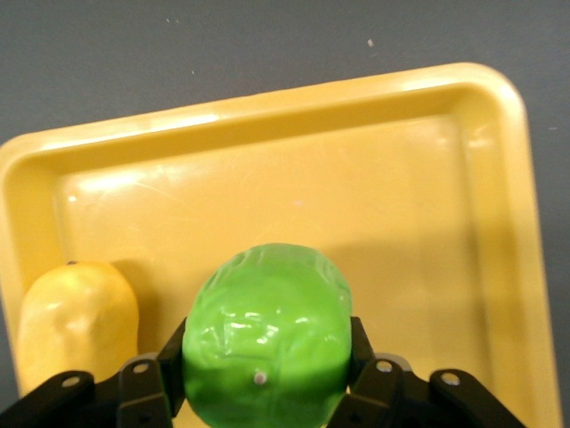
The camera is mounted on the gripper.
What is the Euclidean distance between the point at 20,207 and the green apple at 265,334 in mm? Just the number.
191
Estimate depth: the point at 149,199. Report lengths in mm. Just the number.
237
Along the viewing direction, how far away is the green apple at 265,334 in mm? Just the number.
117
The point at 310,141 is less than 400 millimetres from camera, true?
Yes
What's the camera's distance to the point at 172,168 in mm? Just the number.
236
